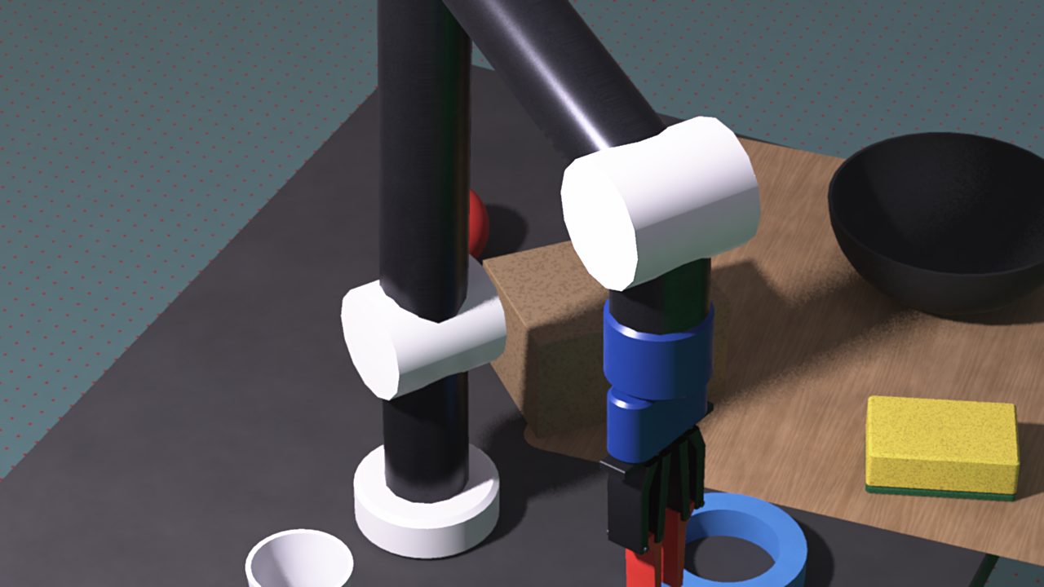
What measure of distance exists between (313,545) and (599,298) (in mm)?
326

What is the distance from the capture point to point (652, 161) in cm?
169.6

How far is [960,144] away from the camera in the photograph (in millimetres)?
2422

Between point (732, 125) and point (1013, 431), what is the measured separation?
197.0cm

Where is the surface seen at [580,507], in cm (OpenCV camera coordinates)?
(4.1, 15.2, 216.6)

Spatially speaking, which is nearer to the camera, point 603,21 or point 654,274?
point 654,274

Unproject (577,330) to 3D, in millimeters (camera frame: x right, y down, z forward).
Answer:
(39, 27, 2189)

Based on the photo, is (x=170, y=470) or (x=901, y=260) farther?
(x=901, y=260)

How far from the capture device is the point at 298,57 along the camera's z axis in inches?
167.42

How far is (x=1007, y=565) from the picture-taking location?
3406 millimetres

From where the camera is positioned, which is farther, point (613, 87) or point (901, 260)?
point (901, 260)

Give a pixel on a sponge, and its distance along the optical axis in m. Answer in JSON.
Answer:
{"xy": [941, 448], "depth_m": 2.162}

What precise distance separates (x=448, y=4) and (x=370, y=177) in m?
0.695

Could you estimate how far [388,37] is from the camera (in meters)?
1.893

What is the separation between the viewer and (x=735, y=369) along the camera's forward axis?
7.525 feet

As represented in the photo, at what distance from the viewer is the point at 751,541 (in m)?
2.137

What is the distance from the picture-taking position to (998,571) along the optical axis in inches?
133.78

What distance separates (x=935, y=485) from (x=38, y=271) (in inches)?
75.18
